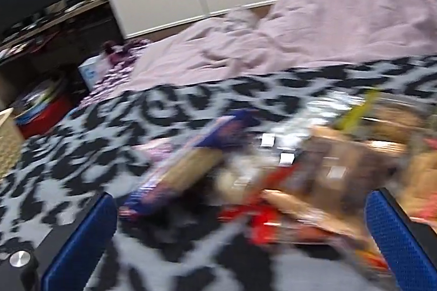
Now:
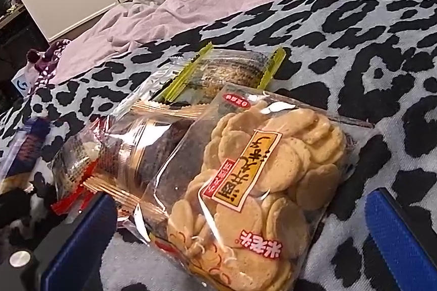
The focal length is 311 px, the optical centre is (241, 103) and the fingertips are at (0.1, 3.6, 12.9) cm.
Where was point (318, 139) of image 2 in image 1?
out of view
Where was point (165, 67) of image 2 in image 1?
[324, 98]
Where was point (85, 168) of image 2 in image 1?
[263, 181]
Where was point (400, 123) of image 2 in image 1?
out of view
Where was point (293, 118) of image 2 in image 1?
out of view
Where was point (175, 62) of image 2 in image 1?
[332, 95]
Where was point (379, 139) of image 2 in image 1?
out of view
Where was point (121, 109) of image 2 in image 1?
[286, 129]
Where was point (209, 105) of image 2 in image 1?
[410, 144]
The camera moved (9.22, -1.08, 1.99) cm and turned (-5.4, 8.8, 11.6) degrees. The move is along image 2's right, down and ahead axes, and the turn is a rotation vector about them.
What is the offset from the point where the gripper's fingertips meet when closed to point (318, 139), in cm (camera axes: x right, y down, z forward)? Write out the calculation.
In image 1: out of view, so can't triangulate
Estimated depth ≈ 12.9 cm
Right of the camera = (x - centre x) · depth / focal length = (318 - 241) · 12.9 / 311 = 3.2 cm
Down from the camera = (y - centre y) · depth / focal length = (139 - 103) · 12.9 / 311 = 1.5 cm
Offset = (right, down, depth) - fingertips = (3.2, 1.5, 12.9) - (0.1, 3.6, 12.9) = (3.1, -2.1, 0.0) cm
Between the fingers? no
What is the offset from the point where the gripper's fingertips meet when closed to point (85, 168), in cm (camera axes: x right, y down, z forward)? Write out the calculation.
In image 1: (263, 181)
Lens distortion: too large to triangulate
Estimated depth ≈ 17.4 cm
Right of the camera ≈ -9.8 cm
Down from the camera ≈ 4.1 cm
Offset = (right, down, depth) - fingertips = (-9.8, 4.1, 17.4) - (0.1, 3.6, 12.9) = (-9.9, 0.5, 4.5) cm
Between the fingers? no
